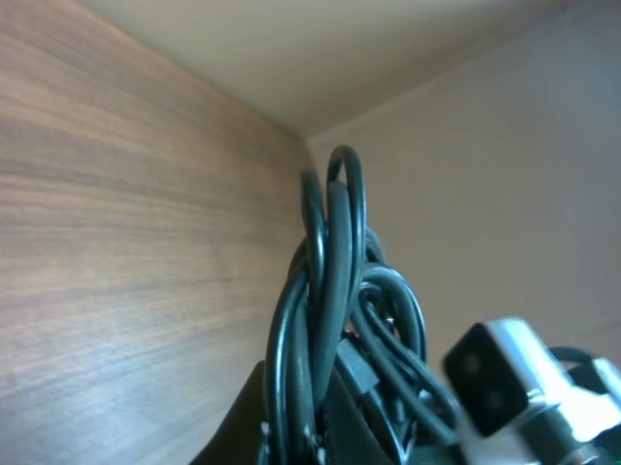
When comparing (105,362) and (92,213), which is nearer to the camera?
(105,362)

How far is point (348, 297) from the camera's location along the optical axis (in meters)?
0.088

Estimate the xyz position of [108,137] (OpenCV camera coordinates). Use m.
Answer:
(-0.204, -0.096, 0.415)

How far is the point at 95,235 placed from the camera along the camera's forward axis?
354 mm

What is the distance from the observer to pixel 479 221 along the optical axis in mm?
941

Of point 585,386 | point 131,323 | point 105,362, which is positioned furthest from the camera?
point 131,323

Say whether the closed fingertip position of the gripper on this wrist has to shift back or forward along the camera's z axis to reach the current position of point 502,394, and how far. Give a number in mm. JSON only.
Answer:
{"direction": "forward", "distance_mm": 93}

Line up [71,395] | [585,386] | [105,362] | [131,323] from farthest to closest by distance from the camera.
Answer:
[131,323]
[105,362]
[71,395]
[585,386]

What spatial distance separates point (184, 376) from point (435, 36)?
758 mm

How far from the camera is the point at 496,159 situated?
934mm

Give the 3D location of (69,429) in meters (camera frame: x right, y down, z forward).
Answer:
(-0.162, 0.132, 0.273)

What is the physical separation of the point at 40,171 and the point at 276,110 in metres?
0.600

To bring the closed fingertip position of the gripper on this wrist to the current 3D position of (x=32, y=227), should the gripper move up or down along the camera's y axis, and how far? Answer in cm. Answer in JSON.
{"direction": "up", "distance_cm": 3.7}

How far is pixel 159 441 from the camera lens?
13.20 inches

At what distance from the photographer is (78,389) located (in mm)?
289

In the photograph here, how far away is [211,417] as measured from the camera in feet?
1.311

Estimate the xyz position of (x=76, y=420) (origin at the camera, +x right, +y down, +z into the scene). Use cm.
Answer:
(-16.0, 12.9, 28.0)

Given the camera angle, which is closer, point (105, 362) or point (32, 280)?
point (32, 280)

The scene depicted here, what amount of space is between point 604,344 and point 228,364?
79.9cm

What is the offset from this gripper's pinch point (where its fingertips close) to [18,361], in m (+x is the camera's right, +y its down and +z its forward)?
(-0.183, 0.048, 0.165)

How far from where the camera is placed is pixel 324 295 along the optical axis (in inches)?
3.34

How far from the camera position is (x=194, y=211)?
19.89 inches

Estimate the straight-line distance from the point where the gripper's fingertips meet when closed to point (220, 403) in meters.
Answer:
0.362

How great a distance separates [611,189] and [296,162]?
65.1 cm

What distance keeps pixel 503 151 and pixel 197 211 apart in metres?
0.717

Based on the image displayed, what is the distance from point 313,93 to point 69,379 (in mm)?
719

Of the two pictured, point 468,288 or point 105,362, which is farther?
point 468,288
